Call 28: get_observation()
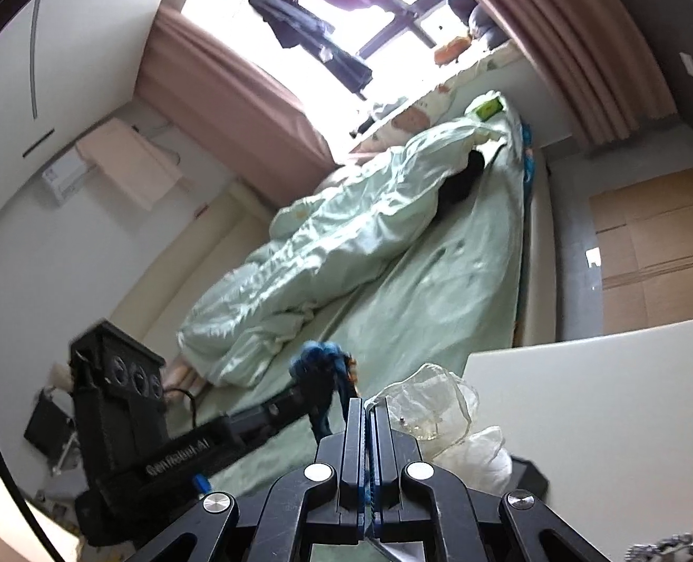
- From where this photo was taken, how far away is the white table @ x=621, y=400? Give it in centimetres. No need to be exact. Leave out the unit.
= 18
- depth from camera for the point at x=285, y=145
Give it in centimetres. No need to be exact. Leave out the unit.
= 195
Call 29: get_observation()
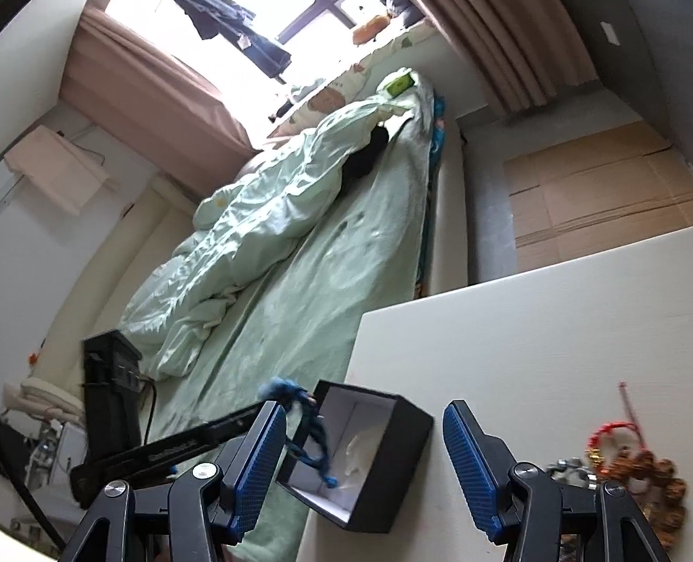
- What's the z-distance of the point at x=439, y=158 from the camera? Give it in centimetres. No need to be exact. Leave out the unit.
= 94
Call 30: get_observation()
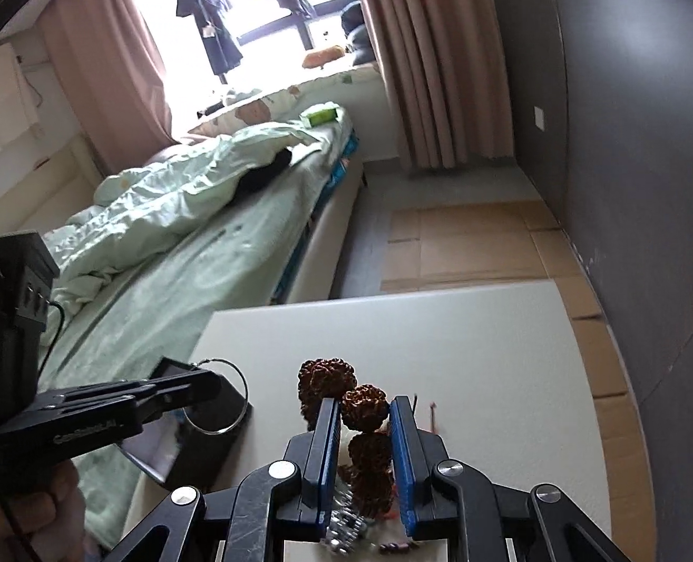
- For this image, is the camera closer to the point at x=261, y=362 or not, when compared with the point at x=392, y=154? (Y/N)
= Y
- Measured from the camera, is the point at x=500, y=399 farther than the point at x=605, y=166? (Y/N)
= N
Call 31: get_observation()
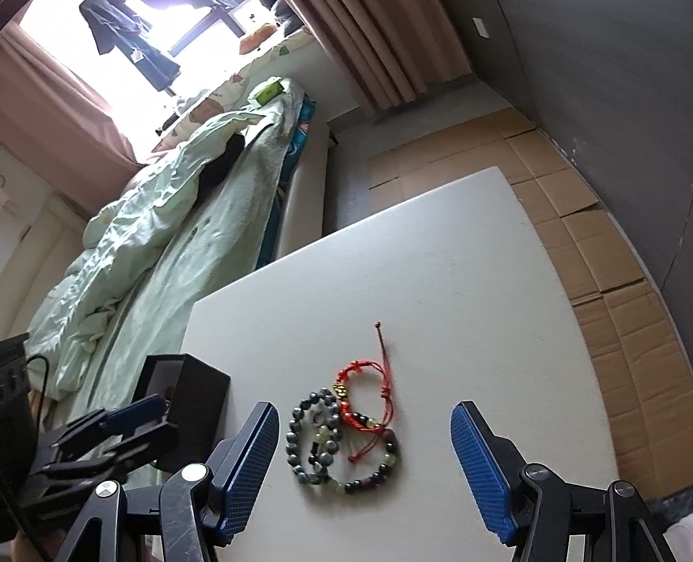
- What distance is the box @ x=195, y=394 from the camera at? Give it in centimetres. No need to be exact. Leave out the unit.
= 27
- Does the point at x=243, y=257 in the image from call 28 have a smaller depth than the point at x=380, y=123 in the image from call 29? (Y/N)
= N
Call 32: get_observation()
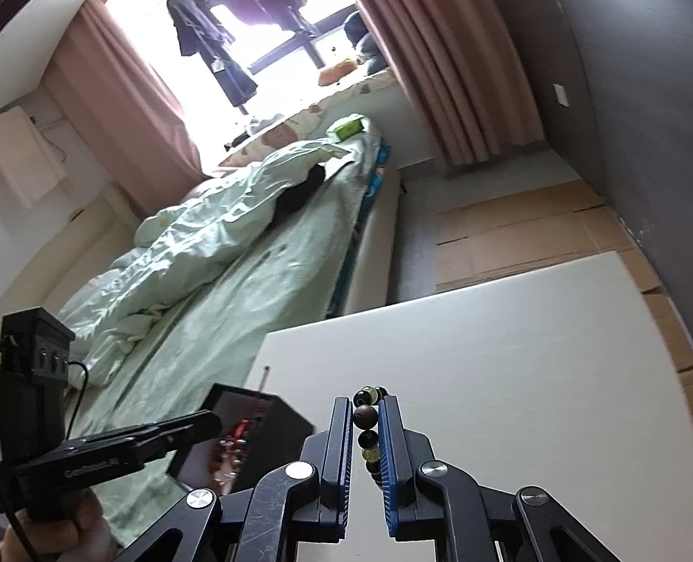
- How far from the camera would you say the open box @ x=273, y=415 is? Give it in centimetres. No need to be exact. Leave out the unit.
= 24
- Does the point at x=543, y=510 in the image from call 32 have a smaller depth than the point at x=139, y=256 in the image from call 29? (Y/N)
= Y
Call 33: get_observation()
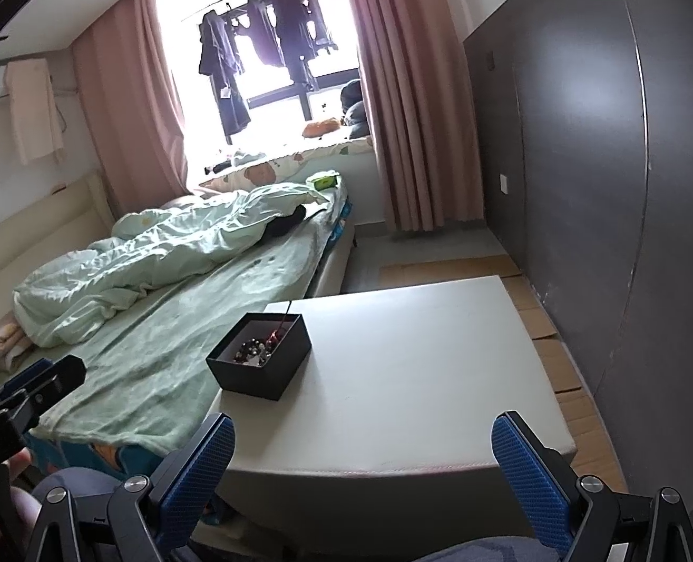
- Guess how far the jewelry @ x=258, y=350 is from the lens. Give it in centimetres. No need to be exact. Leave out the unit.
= 45
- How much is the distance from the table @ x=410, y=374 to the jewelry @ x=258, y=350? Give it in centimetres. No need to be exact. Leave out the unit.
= 22
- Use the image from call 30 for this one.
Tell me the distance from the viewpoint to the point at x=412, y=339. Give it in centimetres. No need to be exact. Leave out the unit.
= 30
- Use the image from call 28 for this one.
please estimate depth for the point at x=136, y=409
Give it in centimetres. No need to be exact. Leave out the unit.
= 16
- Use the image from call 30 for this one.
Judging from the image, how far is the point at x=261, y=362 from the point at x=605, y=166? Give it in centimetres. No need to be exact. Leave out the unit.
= 89
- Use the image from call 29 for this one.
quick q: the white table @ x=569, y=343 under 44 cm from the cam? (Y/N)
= Y
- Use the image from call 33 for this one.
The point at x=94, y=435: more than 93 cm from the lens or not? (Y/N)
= N
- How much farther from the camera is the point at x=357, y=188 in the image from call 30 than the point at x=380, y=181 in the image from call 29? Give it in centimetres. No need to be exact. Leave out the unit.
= 75
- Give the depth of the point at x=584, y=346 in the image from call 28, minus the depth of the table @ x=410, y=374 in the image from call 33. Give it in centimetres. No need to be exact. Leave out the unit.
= -14
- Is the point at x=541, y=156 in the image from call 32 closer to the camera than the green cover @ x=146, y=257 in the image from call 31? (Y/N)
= N
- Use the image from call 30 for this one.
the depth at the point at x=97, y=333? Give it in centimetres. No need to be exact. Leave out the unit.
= 54
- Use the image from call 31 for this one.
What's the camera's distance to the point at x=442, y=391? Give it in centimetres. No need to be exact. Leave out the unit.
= 19
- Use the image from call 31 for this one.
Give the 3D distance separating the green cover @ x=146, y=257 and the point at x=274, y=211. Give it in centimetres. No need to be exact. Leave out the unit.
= 36
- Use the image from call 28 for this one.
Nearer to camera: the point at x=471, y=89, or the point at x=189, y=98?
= point at x=471, y=89
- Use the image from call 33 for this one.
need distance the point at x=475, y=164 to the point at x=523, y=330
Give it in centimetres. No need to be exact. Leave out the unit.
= 157
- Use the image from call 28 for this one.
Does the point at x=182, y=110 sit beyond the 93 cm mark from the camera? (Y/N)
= Y
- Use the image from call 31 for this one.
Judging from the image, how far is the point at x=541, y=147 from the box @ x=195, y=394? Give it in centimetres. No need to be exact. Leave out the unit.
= 112
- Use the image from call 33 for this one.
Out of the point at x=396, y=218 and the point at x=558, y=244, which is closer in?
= point at x=558, y=244
